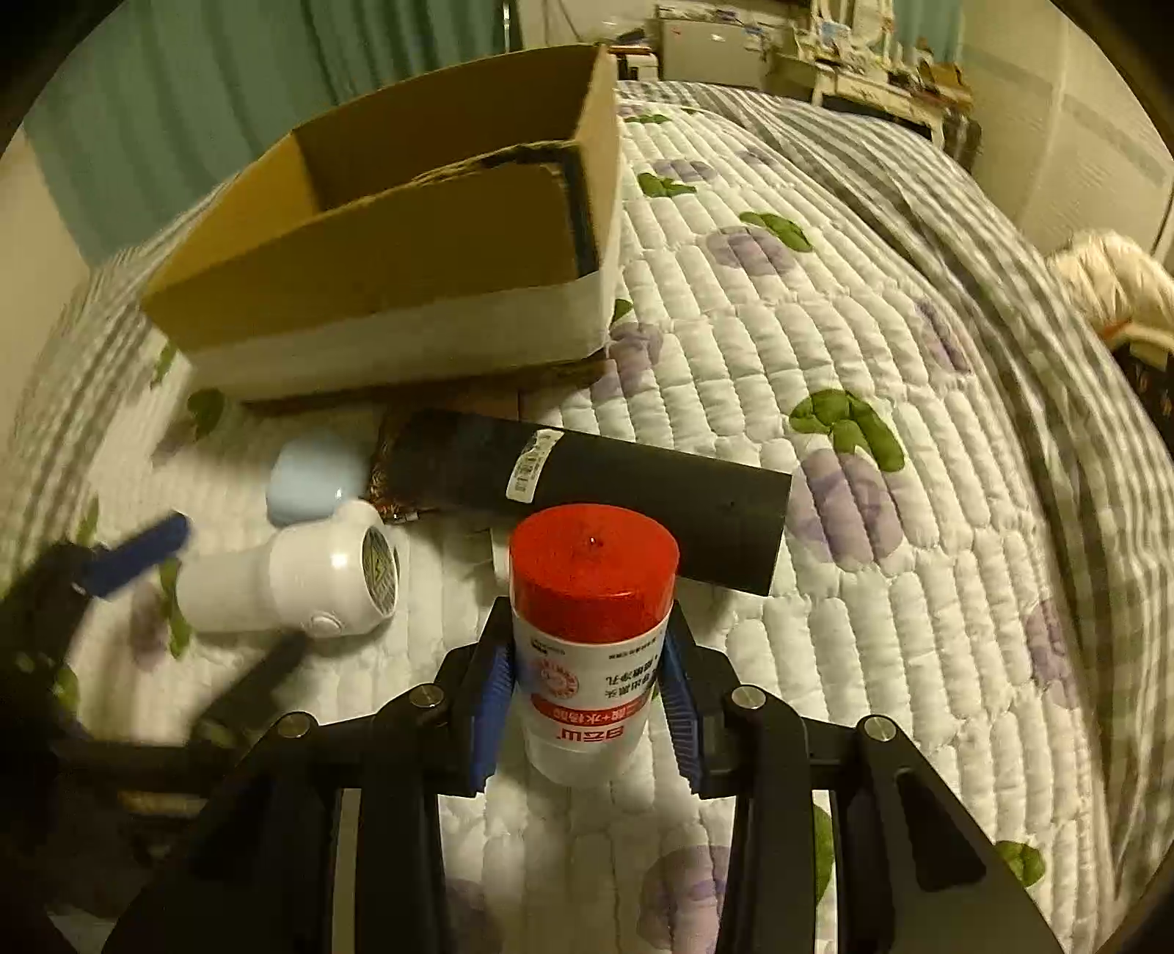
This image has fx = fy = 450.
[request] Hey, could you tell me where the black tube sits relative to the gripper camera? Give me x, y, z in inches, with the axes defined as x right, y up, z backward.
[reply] (0.0, 0.0, -5.5)
